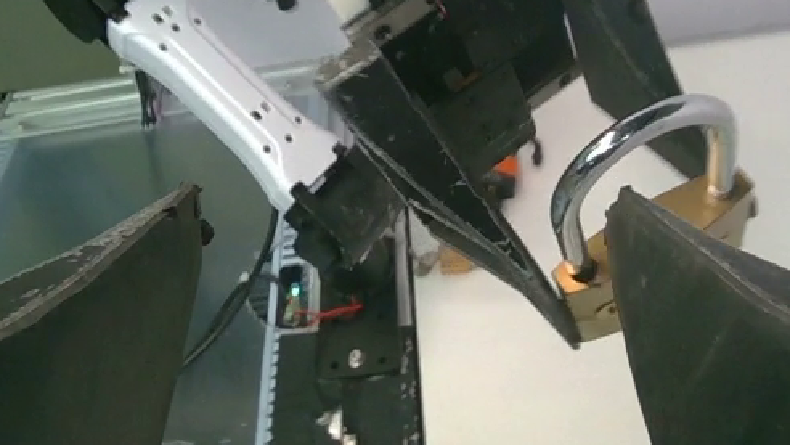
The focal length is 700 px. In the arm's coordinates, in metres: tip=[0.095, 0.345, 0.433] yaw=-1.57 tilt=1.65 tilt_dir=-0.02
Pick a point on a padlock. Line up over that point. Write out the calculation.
Padlock: at (700, 203)
Where the gripper would land: below the picture
Gap right in the picture ~ 0.081 m
Gap up in the picture ~ 0.035 m
Picture right, in the arm's axes = (cos(yaw), sin(yaw)) = (cos(-1.57), sin(-1.57)) = (0.001, -1.000)
Picture up, in the arm's axes = (-sin(yaw), cos(yaw)) = (1.000, 0.001)
Move = gap right * picture right + gap up * picture up = 0.081 * (0.001, -1.000) + 0.035 * (1.000, 0.001) = (0.035, -0.081) m
Goal = tip + move = (0.095, 0.345) + (0.035, -0.081) = (0.130, 0.264) m
Distance to move = sqrt(0.035**2 + (-0.081)**2) = 0.088 m
Lined up already (within 0.02 m)? 0.088 >= 0.02, so no
